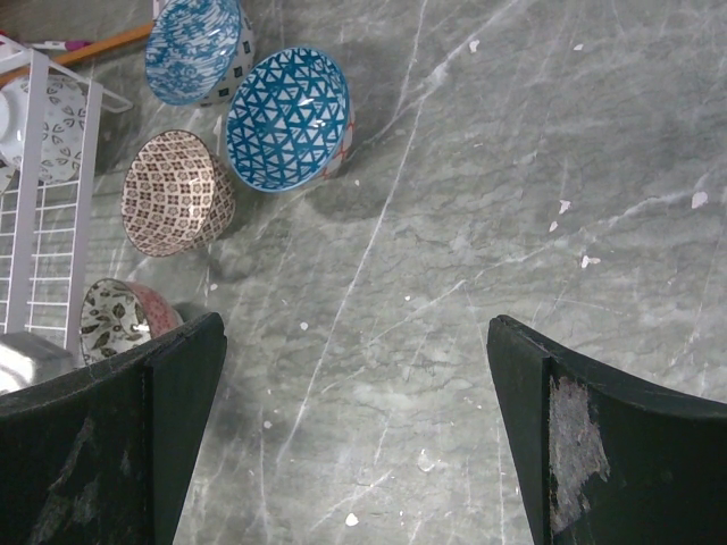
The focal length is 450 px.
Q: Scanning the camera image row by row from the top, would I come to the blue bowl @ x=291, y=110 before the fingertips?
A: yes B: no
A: A
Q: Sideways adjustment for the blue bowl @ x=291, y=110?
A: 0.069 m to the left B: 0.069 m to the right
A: A
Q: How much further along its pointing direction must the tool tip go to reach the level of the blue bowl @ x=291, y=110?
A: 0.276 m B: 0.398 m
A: A
